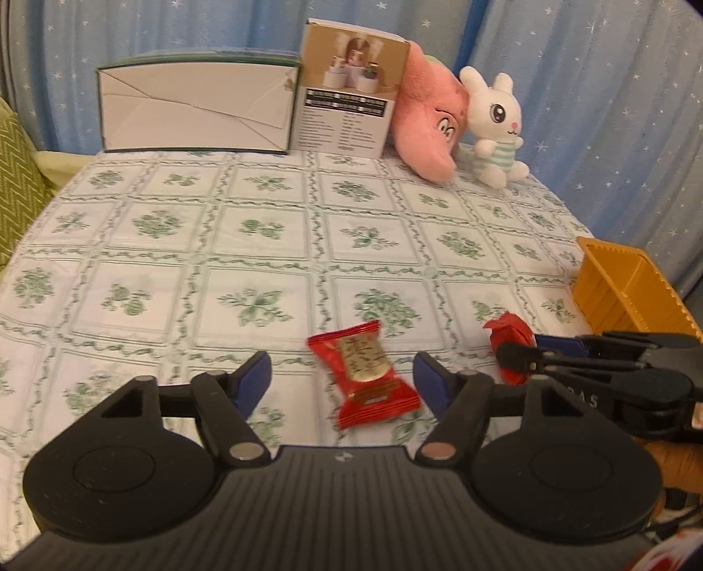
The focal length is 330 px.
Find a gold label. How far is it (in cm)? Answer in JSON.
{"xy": [364, 359], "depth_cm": 18.3}
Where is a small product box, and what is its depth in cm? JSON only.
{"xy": [352, 66], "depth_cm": 35.3}
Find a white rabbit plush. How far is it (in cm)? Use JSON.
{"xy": [494, 120], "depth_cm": 39.9}
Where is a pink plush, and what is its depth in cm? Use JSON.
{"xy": [428, 124], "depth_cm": 41.4}
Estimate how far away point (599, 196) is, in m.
0.690
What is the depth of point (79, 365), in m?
0.159
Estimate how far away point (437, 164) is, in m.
0.398
